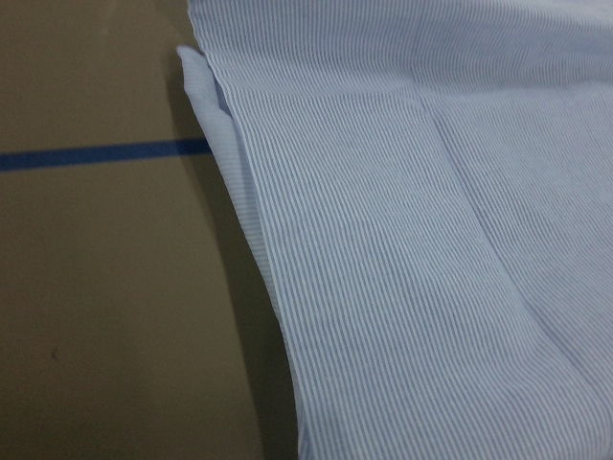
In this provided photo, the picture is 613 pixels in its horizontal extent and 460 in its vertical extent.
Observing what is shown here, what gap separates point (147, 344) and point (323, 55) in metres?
0.192

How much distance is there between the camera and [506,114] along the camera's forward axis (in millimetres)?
302

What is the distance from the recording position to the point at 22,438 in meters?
0.176

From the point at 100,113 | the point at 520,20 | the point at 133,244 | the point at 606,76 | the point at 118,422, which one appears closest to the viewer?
the point at 118,422

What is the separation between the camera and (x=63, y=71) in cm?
23.9

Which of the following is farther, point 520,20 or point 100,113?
point 520,20

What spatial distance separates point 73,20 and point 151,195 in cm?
11.8

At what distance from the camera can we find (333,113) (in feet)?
0.850

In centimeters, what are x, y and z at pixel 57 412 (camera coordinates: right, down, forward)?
(-10.3, 7.4, 18.3)

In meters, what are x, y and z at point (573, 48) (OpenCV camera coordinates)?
(0.193, -0.133, 0.321)

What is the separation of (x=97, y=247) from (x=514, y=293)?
0.706 feet

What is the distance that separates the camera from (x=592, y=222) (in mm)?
281

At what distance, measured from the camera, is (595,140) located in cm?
31.0

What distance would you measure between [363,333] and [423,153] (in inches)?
4.75

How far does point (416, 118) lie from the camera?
0.279 m

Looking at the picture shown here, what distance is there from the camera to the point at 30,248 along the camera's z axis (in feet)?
0.667

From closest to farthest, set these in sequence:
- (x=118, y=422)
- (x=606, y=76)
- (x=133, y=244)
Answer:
1. (x=118, y=422)
2. (x=133, y=244)
3. (x=606, y=76)

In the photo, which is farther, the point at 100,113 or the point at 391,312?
the point at 100,113

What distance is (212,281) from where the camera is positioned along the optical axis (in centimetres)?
21.8

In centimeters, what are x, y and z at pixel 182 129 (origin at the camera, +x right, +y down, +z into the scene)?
(-6.8, -5.6, 24.3)

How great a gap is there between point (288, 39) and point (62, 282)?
0.180 metres

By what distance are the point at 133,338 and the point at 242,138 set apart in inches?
4.35
